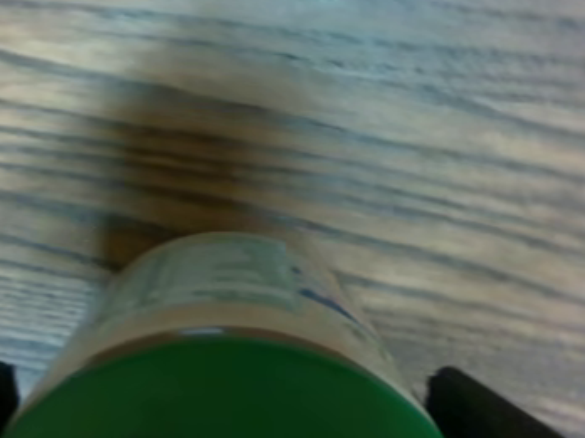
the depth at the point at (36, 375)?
126 mm
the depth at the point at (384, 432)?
64 mm
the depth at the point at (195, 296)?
82 mm
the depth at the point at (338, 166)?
124 mm
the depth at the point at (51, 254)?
121 mm
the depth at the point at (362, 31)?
119 mm
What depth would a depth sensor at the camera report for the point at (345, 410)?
64 mm
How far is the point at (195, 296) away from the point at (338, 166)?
54 mm
